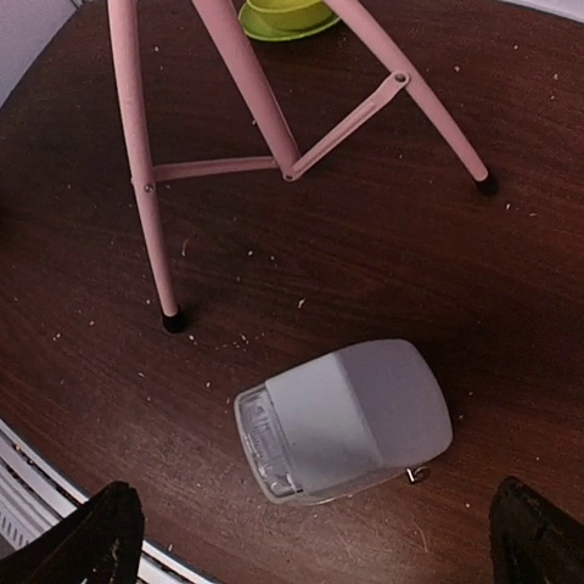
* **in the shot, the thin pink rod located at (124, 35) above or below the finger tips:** above
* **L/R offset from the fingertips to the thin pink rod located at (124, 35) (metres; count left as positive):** 0.089
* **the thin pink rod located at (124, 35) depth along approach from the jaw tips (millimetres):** 129
